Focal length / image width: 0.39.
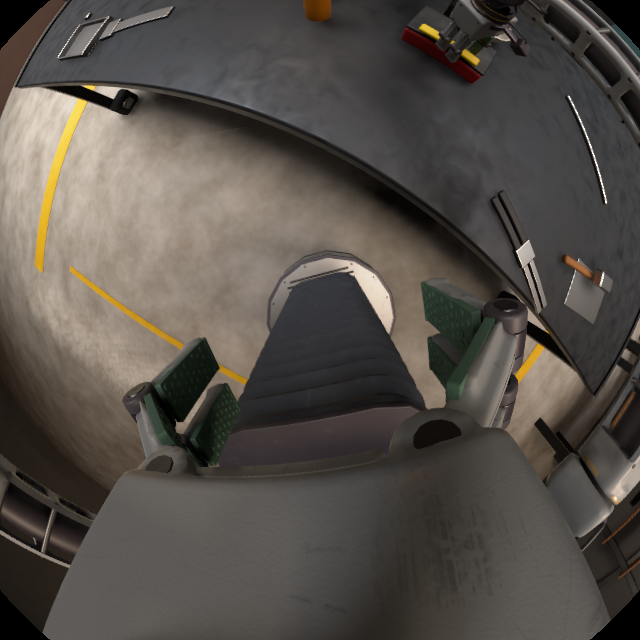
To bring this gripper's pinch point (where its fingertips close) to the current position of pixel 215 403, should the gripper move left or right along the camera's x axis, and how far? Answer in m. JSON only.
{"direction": "left", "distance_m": 0.054}

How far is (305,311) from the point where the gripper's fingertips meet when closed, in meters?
0.54

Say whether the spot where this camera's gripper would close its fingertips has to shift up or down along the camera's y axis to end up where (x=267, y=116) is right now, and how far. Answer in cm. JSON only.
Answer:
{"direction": "up", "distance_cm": 39.4}

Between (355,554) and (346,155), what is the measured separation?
0.49 meters

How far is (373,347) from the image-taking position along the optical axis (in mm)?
401

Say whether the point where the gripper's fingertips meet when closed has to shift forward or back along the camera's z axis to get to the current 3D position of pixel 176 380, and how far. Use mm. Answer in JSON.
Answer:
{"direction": "back", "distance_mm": 34}

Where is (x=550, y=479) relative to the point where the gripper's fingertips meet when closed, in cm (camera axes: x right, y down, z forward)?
(26.7, 16.7, 3.3)

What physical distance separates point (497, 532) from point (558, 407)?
318.3 centimetres

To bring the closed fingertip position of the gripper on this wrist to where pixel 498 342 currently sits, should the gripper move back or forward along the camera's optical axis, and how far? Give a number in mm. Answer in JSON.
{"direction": "back", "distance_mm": 71}

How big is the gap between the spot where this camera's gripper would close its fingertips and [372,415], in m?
0.17

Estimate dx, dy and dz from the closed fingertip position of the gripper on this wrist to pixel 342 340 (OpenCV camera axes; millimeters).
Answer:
(40, 19, 318)

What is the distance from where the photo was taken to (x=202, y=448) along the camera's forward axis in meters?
0.10

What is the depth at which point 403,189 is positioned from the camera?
0.40 meters

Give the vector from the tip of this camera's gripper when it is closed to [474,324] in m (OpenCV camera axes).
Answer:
(0.050, -0.016, -0.056)

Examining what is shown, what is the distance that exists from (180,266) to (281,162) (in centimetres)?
81.4

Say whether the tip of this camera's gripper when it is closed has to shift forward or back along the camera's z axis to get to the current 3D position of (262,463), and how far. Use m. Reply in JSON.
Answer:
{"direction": "forward", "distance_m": 0.171}

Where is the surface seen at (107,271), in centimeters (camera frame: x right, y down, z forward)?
(-148.5, -33.9, 130.2)

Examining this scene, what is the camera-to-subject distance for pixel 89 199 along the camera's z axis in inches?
43.56

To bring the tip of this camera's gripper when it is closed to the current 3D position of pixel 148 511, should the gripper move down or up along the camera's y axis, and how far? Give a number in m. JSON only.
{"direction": "down", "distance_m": 0.016}

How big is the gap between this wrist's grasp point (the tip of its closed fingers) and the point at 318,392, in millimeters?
211
